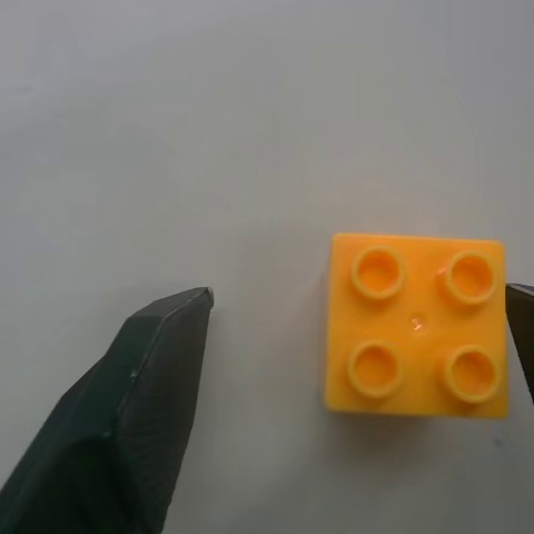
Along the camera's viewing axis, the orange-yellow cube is 8 centimeters out.
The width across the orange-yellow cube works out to 3 centimeters.
